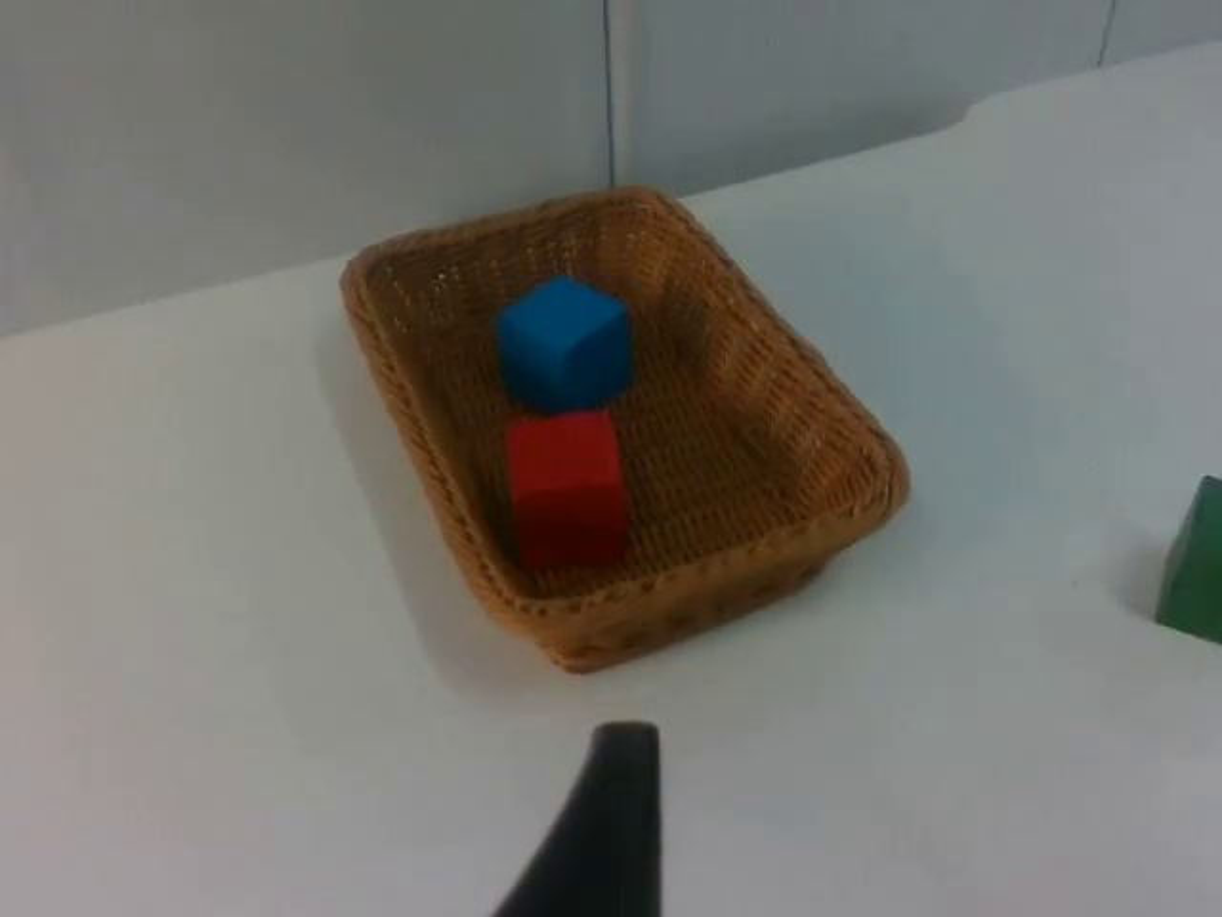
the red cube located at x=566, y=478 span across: 2 inches.
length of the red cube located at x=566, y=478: 3 inches.
